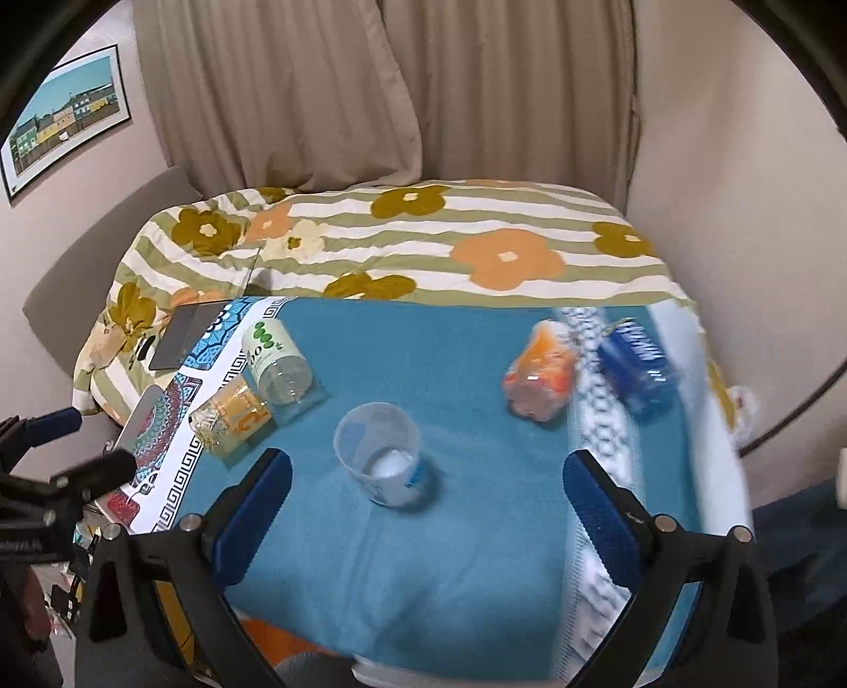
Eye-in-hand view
Need depth of the orange packet @ (540,376) from the camera. I need it in metres.
0.264

ok so the blue packet @ (638,368) and the flowered blanket @ (402,244), which one is further away from the camera in this shot
flowered blanket

how long is the orange packet @ (540,376)
I need it in metres.
0.090

Depth estimate for the round table @ (477,556), please. I need it in metres.
0.225

What is the Euclidean distance between the round table @ (477,556) and the orange packet @ (540,376)? I need it in metres.
0.159

